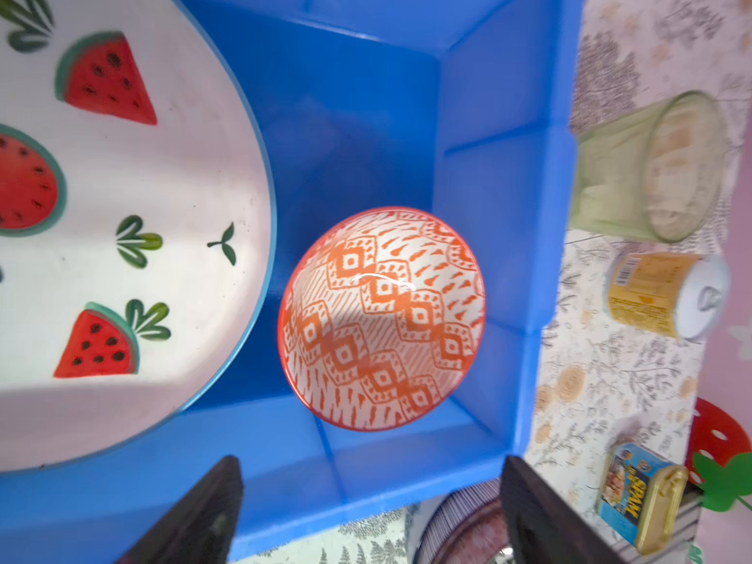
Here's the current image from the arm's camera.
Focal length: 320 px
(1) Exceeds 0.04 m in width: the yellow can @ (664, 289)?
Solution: yes
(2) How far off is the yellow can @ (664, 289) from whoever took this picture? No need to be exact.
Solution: The yellow can @ (664, 289) sits about 0.29 m away.
